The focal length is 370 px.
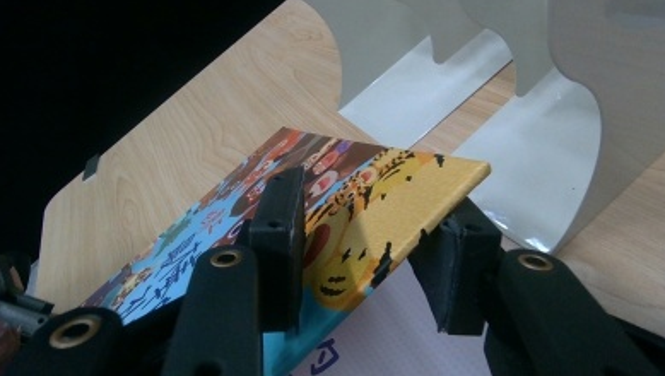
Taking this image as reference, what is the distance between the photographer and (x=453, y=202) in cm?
8.4

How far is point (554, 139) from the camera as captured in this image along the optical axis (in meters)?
0.213

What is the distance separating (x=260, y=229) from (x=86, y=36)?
895mm

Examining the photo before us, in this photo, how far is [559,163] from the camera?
0.204 metres

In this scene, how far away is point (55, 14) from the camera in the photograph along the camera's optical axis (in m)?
0.704

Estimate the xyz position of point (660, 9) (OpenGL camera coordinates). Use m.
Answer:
(0.094, 0.051, -0.108)

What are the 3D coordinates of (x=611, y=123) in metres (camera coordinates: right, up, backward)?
(0.098, 0.023, -0.132)

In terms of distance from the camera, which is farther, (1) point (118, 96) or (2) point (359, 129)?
(1) point (118, 96)

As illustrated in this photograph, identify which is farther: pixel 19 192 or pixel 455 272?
pixel 19 192

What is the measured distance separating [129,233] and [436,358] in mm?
310

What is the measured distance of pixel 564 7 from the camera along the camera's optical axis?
3.34 inches

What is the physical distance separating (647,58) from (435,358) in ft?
0.449

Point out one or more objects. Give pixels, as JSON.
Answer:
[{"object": "cover", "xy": [370, 192]}]

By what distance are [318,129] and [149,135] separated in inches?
10.75

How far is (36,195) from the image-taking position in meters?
0.820

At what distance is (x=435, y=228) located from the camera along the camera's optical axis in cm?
8.2

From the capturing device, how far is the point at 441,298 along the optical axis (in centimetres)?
8.2

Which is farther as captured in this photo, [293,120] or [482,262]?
[293,120]
